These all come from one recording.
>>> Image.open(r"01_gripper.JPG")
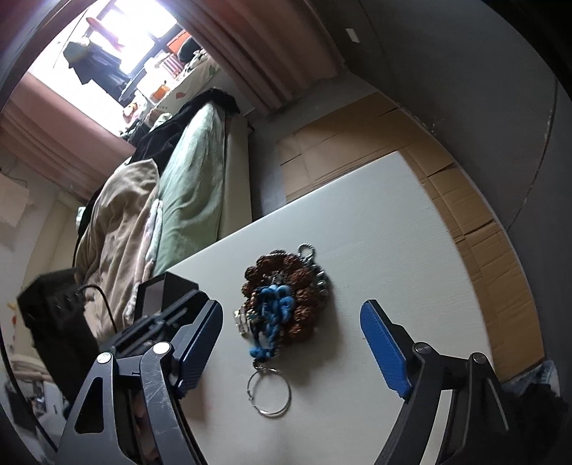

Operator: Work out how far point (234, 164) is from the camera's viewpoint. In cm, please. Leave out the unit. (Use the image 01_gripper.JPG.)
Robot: 90
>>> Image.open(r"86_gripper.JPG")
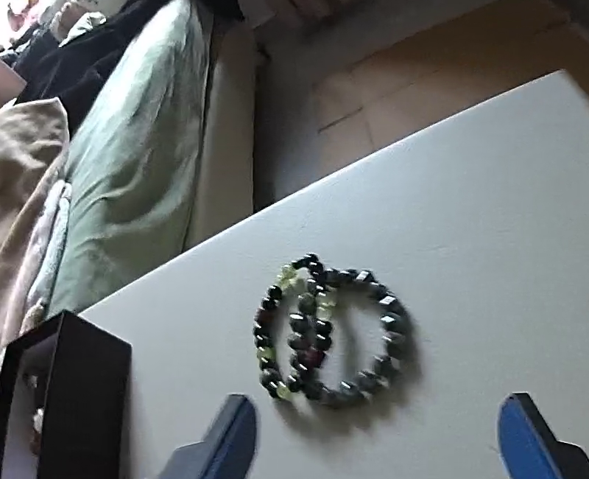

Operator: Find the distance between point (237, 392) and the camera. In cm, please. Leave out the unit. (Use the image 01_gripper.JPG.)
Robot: 21
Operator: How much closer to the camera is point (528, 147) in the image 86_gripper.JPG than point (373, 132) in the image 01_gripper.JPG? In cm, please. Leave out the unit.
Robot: 64
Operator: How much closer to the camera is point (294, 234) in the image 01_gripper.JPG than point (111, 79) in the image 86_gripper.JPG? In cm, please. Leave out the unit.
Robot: 64
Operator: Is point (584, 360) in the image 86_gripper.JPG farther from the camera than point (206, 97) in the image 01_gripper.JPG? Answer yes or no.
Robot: no
